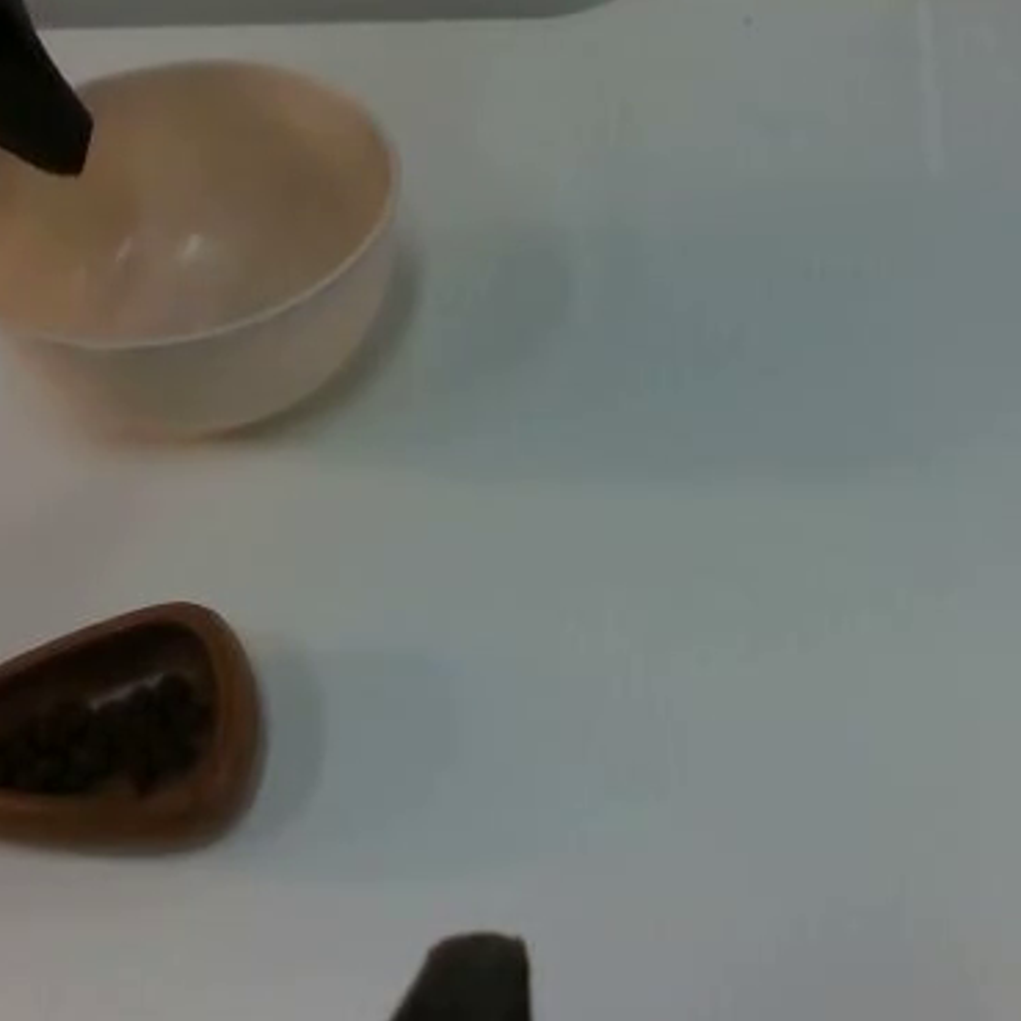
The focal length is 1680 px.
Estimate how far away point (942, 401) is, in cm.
55.5
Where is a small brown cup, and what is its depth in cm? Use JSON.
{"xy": [111, 655], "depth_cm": 48.5}
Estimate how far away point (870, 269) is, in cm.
60.2
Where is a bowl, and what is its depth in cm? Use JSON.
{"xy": [191, 282], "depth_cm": 60.4}
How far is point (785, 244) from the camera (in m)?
0.614
